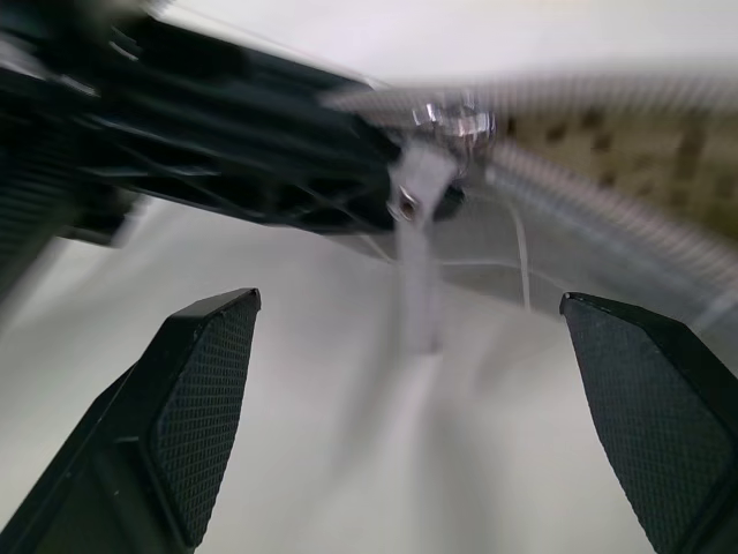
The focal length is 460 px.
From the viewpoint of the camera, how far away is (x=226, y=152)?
0.296 ft

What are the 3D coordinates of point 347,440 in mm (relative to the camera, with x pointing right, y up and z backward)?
(-5, -54, -151)

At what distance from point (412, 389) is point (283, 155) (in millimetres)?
101

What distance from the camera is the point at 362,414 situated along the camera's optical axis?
15.6 centimetres

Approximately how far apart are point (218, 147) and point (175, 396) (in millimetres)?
50

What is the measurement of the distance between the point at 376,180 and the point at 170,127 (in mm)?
42

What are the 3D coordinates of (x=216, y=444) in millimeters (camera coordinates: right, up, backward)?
(-24, -27, -74)

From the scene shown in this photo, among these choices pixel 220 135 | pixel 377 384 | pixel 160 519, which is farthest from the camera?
pixel 377 384

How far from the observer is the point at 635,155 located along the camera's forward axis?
8.9 centimetres

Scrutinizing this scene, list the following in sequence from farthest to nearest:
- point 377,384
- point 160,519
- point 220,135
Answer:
point 377,384 > point 220,135 > point 160,519

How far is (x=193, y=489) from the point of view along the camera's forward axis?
0.215 ft

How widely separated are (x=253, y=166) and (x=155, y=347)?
4.1 centimetres

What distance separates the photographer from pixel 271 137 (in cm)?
8.8

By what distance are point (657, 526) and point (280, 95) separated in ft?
0.315

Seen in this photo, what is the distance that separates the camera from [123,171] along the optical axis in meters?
0.096

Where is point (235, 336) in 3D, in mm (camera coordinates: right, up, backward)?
(-24, -11, -86)

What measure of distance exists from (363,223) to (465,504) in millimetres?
94

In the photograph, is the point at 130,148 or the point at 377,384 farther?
the point at 377,384

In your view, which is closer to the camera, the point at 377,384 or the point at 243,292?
the point at 243,292

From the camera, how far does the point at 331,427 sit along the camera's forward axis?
0.152 metres

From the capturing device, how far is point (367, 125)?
88mm

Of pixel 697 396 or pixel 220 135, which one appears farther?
pixel 220 135

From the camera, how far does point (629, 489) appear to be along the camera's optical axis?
76 mm
